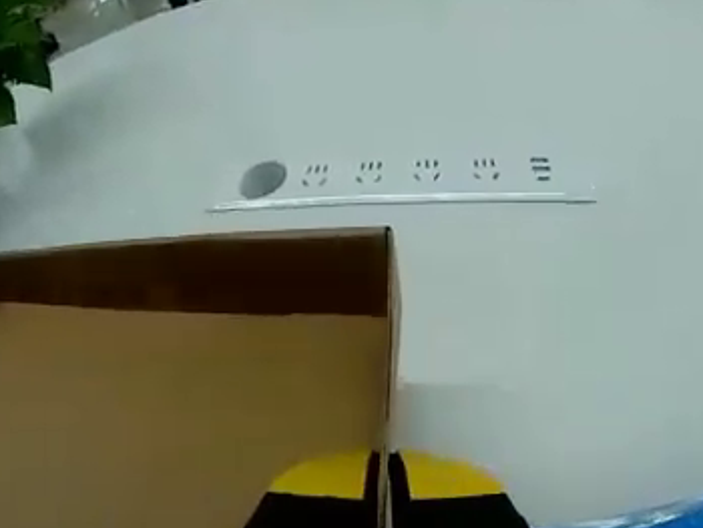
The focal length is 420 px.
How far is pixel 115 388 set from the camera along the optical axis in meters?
0.164

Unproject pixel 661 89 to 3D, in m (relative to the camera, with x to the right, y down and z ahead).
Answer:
(0.311, -0.178, 0.316)

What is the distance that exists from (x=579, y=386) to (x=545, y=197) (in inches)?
5.23

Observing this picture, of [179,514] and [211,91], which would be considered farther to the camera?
[211,91]

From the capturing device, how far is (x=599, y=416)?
0.180 metres

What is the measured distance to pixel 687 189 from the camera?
24.4 centimetres

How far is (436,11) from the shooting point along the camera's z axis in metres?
0.468

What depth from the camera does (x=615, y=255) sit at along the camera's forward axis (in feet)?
0.751

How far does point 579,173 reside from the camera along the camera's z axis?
0.272 metres

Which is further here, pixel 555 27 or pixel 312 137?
pixel 555 27

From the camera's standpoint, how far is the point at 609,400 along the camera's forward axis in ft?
0.600

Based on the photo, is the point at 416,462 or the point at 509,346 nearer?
the point at 416,462

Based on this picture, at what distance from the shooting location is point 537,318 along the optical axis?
219 millimetres

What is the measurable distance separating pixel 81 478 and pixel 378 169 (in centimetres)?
27.4

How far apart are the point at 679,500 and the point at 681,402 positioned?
2.19 inches

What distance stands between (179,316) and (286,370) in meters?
0.060

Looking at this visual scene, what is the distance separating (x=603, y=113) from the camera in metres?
0.305

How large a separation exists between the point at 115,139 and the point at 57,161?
11.2 cm

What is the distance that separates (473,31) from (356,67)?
0.487 feet

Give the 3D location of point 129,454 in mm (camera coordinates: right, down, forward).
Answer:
(-93, 79, 146)

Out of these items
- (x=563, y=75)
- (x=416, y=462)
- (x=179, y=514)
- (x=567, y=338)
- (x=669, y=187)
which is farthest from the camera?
(x=563, y=75)

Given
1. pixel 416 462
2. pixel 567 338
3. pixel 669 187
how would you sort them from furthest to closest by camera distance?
pixel 669 187 > pixel 567 338 > pixel 416 462

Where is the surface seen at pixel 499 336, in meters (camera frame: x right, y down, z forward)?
(0.080, 0.040, 0.218)
